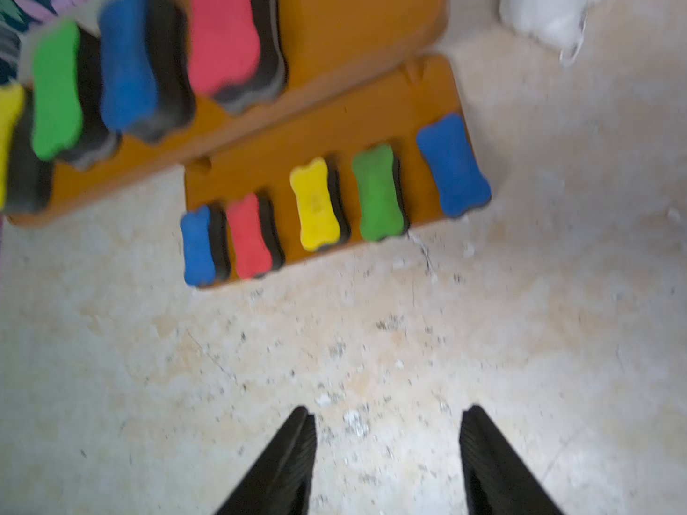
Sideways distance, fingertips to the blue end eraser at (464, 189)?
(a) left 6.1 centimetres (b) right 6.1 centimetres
(b) right 6.1 centimetres

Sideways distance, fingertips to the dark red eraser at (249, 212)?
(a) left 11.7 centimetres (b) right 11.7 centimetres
(a) left 11.7 centimetres

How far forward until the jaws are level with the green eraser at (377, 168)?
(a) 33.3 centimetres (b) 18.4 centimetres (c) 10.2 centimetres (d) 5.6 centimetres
(b) 18.4 centimetres

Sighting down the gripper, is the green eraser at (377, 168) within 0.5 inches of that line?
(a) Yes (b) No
(b) No

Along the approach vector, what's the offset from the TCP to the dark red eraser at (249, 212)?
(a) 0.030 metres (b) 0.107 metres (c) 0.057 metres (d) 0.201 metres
(d) 0.201 metres

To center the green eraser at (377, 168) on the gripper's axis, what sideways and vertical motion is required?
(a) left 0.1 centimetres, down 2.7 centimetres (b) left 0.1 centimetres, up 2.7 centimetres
(b) left 0.1 centimetres, up 2.7 centimetres

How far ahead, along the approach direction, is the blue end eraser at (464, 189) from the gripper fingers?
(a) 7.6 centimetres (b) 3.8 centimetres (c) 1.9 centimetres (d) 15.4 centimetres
(d) 15.4 centimetres

